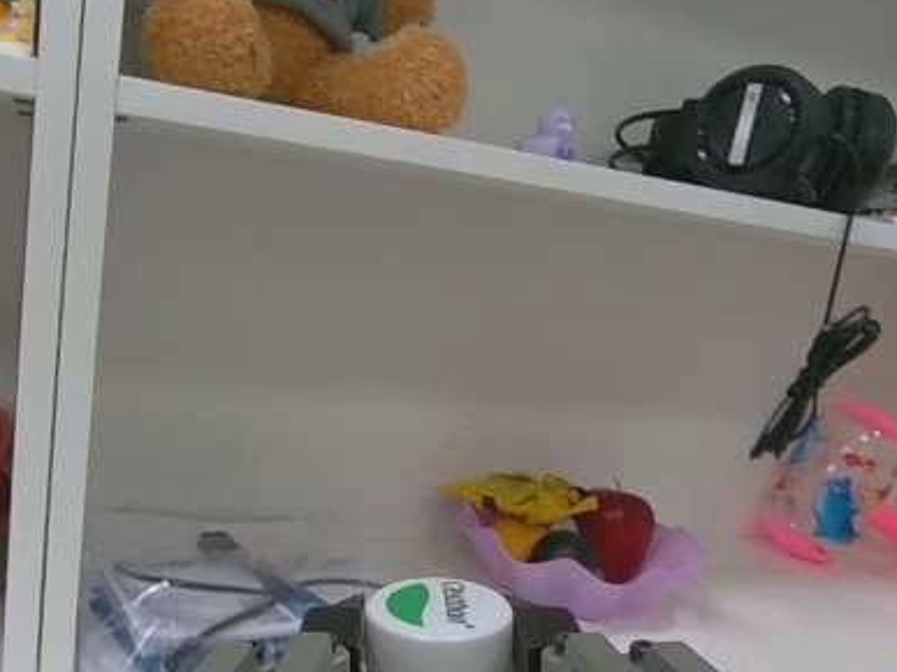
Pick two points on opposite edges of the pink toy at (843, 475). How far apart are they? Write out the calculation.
Real span ≈ 15.3 cm
Edge pixels: (840, 401), (846, 543)
Span in pixels = √((846 − 840)² + (543 − 401)²) = 142 px
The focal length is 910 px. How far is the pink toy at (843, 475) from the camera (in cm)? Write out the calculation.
Depth = focal length × real span / span in pixels = 910 × 15.3 / 142 = 98.0 cm
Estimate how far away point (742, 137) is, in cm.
65.4
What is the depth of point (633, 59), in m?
0.817
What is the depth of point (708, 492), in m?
0.984
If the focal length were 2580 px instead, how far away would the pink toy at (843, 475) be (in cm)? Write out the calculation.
Depth = focal length × real span / span in pixels = 2580 × 15.3 / 142 = 278.0 cm
